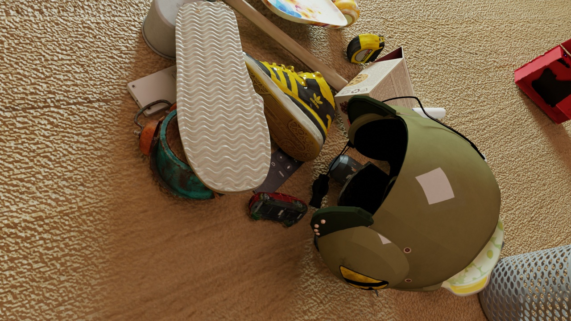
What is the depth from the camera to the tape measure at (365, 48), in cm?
79.6
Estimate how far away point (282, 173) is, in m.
0.64
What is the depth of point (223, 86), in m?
0.48
